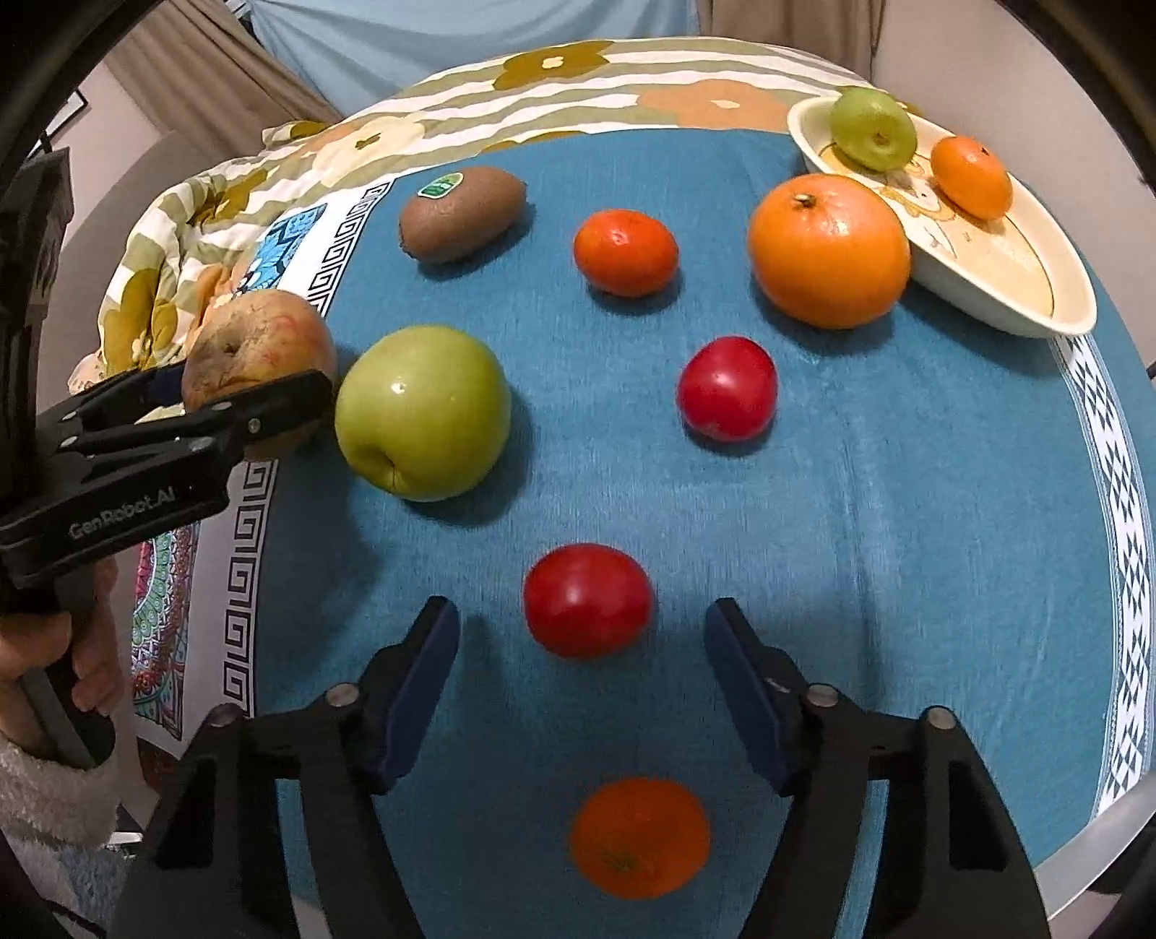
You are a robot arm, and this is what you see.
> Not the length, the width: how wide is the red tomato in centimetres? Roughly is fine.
3 cm
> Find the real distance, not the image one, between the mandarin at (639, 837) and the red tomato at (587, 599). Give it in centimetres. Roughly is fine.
6 cm
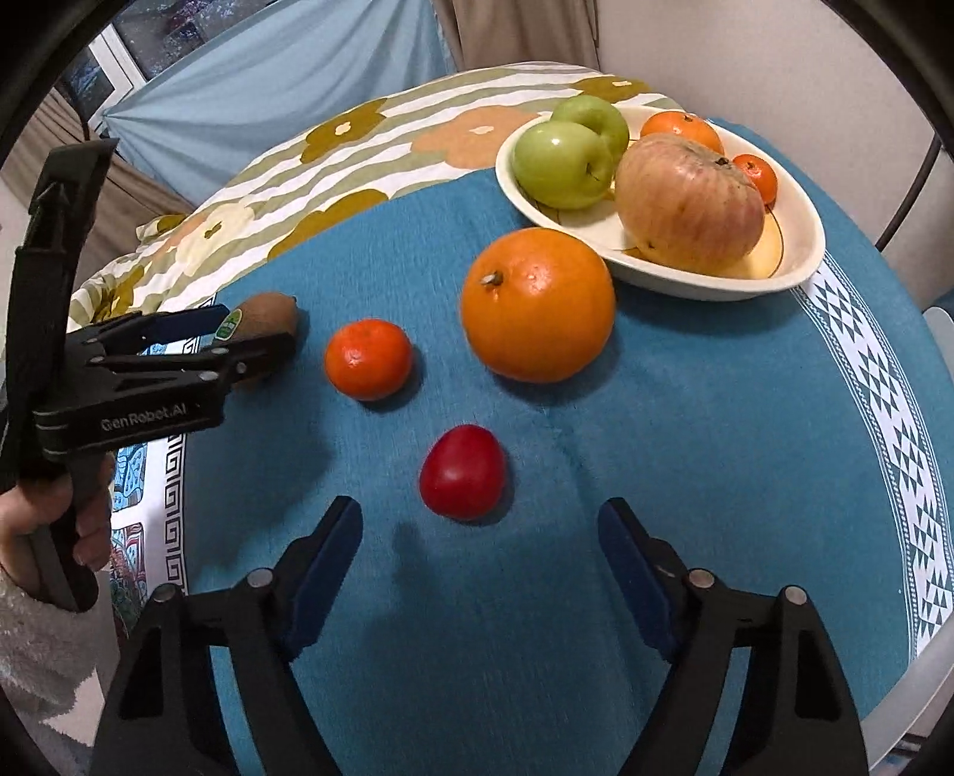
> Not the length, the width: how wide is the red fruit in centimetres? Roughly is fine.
3 cm
